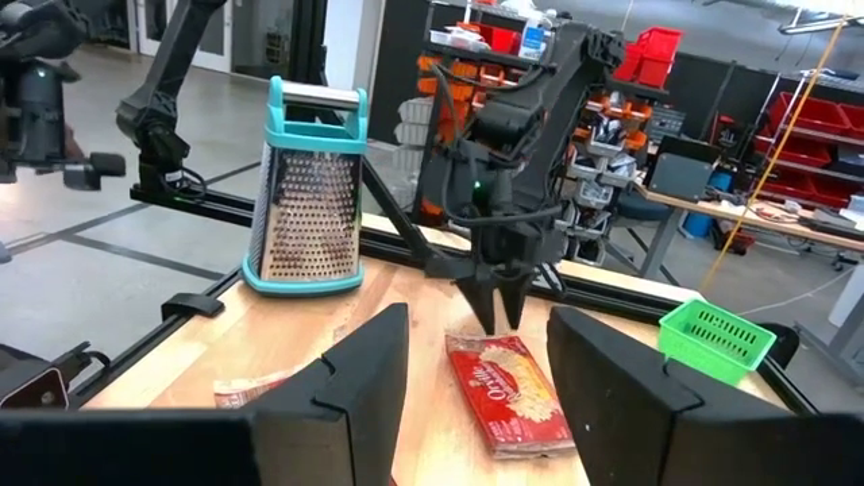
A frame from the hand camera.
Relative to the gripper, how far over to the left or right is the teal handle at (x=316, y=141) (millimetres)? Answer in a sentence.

The TCP must translate sideways to align with the teal handle at (x=316, y=141), by 146 millimetres left.

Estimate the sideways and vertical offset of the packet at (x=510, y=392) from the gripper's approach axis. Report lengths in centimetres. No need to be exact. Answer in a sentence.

Aligning the claw with the packet at (x=510, y=392) in the end effector's frame takes 7 centimetres right and 26 centimetres down.

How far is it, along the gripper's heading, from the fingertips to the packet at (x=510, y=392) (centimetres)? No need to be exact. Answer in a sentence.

Moving straight along its axis, the tool tip reaches the level of the packet at (x=510, y=392) after 28 centimetres.

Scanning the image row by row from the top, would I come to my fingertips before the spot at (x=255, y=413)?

Yes.

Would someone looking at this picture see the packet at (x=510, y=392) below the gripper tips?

Yes.

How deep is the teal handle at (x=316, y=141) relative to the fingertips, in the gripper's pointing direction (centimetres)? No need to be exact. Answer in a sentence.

To be level with the teal handle at (x=316, y=141), the gripper must still advance 41 centimetres.

